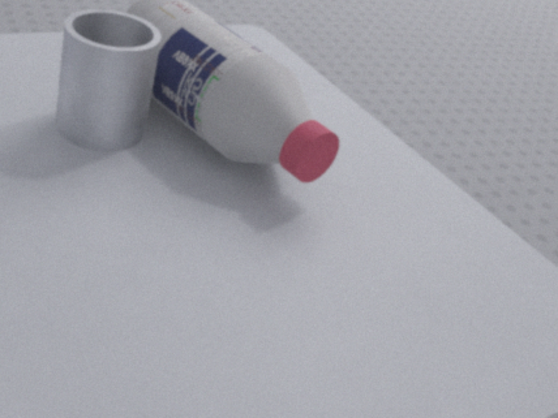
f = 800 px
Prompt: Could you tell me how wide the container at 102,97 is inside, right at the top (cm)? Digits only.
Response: 4.2

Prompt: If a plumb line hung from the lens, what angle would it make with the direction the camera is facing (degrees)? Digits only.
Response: 56

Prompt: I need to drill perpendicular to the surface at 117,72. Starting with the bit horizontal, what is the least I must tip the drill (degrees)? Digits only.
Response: 0

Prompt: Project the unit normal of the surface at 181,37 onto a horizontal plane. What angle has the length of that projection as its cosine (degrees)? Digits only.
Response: 54

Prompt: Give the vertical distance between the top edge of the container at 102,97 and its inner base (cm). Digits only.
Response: 5.3

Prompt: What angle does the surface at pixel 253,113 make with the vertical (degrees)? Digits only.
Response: 27

